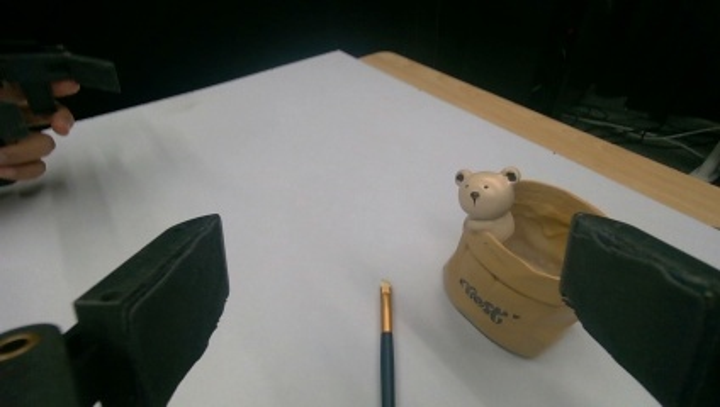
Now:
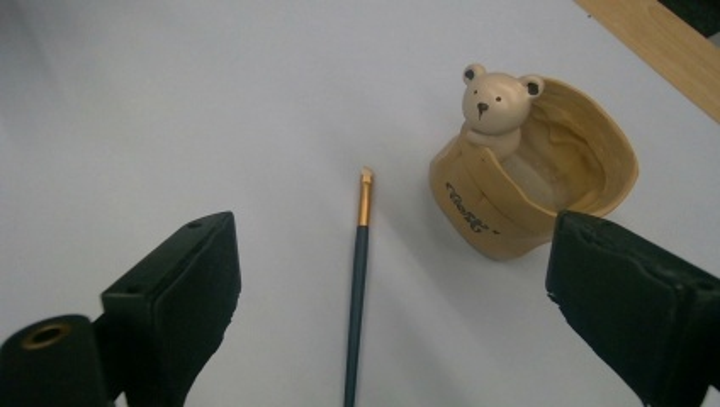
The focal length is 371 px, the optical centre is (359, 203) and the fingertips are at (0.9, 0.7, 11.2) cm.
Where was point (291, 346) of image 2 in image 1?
out of view
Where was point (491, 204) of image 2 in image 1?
[504, 285]
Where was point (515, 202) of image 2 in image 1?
[525, 275]
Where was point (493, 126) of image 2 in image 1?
[487, 209]
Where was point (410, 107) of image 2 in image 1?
[416, 230]
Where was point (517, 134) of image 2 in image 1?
[509, 217]
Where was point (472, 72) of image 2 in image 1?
[462, 175]
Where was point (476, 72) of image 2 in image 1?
[464, 175]
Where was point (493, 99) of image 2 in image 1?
[481, 188]
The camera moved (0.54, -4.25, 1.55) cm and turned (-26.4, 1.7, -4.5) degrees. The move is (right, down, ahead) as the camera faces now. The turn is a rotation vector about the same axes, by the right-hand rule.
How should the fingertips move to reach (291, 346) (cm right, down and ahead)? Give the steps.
Match in image 1: out of view, so can't triangulate
Depth ≈ 20.3 cm
Right of the camera = (x - centre x) * depth / focal length = (291 - 359) * 20.3 / 371 = -3.7 cm
Down from the camera = (y - centre y) * depth / focal length = (346 - 203) * 20.3 / 371 = 7.8 cm
From the fingertips = (right, down, depth) - fingertips = (-3.7, 7.8, 20.3) - (0.9, 0.7, 11.2) = (-4.6, 7.1, 9.1) cm
Would closing now pinch that exact spot? no
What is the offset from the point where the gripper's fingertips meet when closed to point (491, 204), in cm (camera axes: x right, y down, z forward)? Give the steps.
Match in image 1: (504, 285)
Lens distortion: small
With the camera's turn undone = (504, 285) rotated by (26.4, -1.7, 4.5) degrees = (491, 122)
Parallax in y = 122 - 204 = -82 px
Pixels from centre = 122 - 203 = -81 px
Depth = (focal length * move down - pixels from centre * move ahead) / parallax = (371 * (-4.25) - (-81) * 1.55) / (-82) = (-1576.75 - (-125.55)) / (-82) = -1451.2 / (-82) = 17.7 cm
Right of the camera = (x - centre x) * depth / focal length = (491 - 359) * 17.7 / 371 = 6.3 cm
Down from the camera = (y - centre y) * depth / focal length = (204 - 203) * 17.7 / 371 = 0.0 cm
From the fingertips = (right, down, depth) - fingertips = (6.3, 0.0, 17.7) - (0.9, 0.7, 11.2) = (5.4, -0.7, 6.5) cm
Would closing now pinch that exact spot? no
